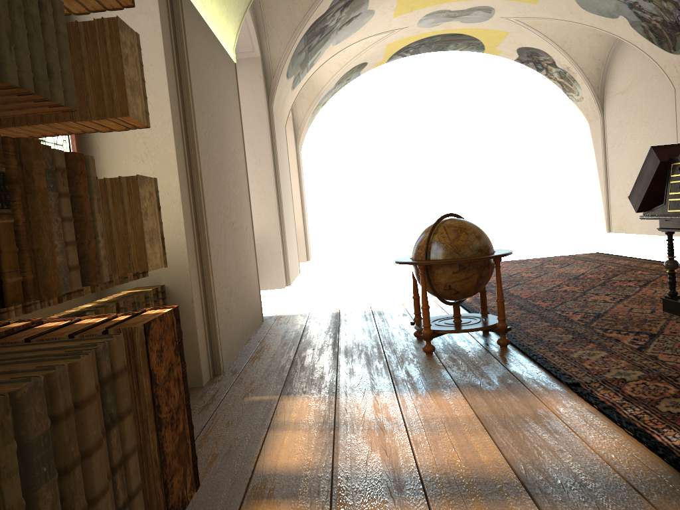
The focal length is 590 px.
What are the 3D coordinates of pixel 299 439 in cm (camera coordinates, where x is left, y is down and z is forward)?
(28, 121, 410)

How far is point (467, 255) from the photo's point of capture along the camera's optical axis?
19.8ft

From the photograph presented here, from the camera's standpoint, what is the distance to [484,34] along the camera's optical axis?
2054 centimetres

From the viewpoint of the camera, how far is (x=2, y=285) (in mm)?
984

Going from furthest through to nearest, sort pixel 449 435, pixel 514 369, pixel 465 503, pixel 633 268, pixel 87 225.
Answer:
pixel 633 268, pixel 514 369, pixel 449 435, pixel 465 503, pixel 87 225

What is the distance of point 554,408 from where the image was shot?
13.9 ft

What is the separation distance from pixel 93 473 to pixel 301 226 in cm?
2023

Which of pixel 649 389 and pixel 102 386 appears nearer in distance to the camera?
pixel 102 386

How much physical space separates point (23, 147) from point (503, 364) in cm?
505

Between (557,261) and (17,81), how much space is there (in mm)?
13665

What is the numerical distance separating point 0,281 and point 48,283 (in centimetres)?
12

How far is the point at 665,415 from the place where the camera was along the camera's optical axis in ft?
12.7

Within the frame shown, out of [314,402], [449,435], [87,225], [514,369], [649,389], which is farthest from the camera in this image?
[514,369]

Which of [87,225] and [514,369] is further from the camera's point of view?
[514,369]

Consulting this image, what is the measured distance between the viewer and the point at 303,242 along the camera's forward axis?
70.1ft

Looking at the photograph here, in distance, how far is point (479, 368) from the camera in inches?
214

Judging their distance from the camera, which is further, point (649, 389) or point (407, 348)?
point (407, 348)

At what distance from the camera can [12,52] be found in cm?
116

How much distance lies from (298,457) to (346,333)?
12.9 feet

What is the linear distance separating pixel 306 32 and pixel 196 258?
925cm

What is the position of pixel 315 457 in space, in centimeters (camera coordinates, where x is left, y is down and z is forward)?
(16, 122, 378)

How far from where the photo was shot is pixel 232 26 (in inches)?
337

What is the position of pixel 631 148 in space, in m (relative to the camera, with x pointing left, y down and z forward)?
(-9.68, -3.92, 19.52)
